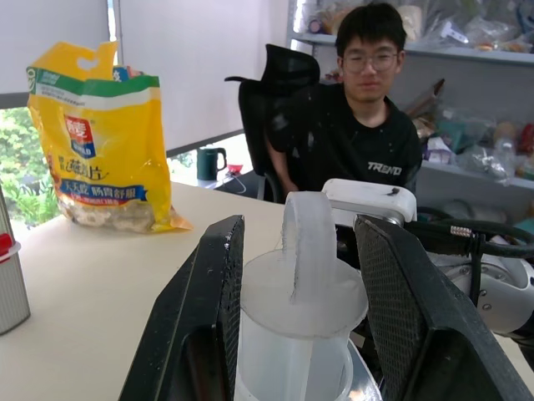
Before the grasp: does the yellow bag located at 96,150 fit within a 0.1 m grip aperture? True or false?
False.

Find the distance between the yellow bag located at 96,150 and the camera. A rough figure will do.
Around 46 cm.

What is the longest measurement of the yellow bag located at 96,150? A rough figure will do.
Around 28 cm.

